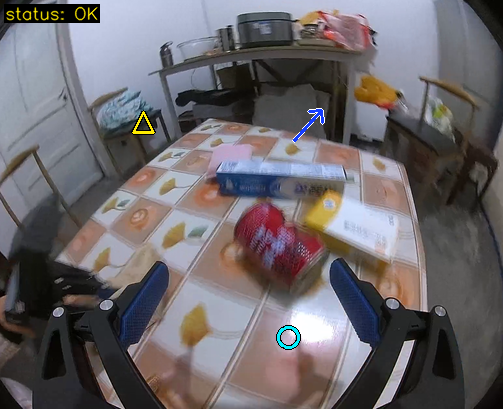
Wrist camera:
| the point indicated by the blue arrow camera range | 125.5 cm. |
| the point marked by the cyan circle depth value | 16.6 cm. |
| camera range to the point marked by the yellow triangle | 116.0 cm. |
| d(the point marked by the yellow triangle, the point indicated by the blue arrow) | 124.2 cm. |
